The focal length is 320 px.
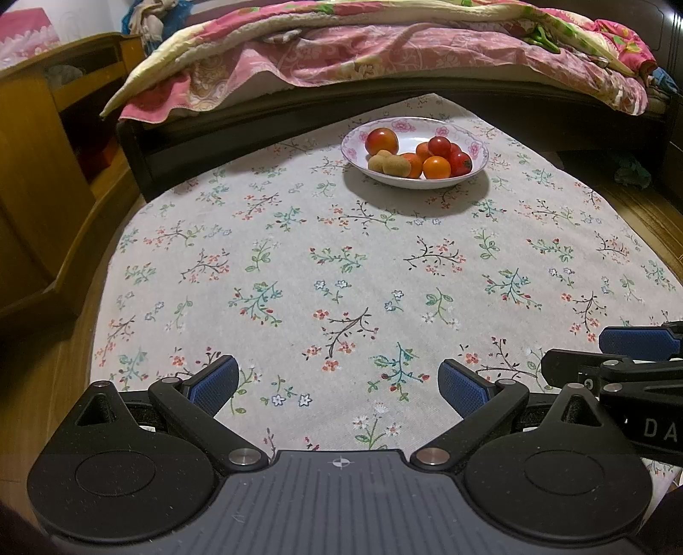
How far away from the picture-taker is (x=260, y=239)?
31.5 centimetres

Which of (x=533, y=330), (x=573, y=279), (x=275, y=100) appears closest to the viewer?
(x=533, y=330)

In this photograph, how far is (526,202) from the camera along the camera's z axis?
1.057ft

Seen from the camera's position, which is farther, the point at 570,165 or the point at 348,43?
the point at 570,165

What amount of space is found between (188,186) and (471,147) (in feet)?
1.276

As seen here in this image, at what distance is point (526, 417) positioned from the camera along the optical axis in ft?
0.259

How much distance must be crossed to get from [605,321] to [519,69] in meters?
0.533

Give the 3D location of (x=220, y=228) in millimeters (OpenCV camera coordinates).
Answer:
(-134, -66, 329)

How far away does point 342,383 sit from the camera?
0.212m

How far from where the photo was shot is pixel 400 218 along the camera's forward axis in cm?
32.0

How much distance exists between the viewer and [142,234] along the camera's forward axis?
0.342m

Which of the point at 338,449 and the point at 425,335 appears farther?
the point at 425,335

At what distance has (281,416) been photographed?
19.8 cm

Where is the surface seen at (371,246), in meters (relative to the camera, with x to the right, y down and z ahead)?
(0.027, -0.039, 0.296)

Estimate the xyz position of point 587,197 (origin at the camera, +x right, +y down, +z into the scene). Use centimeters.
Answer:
(32.5, -12.1, 31.8)

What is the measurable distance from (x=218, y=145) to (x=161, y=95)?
125 millimetres

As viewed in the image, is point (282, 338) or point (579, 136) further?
point (579, 136)

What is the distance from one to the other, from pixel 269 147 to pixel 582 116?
80.1cm

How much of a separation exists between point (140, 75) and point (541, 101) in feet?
2.537

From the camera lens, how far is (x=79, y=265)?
1.993 ft

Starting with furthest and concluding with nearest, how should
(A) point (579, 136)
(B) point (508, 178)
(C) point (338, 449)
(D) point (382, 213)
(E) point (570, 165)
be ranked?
(E) point (570, 165) > (A) point (579, 136) > (B) point (508, 178) > (D) point (382, 213) > (C) point (338, 449)

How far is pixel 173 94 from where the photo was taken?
1.087ft

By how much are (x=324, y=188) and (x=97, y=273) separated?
725 mm
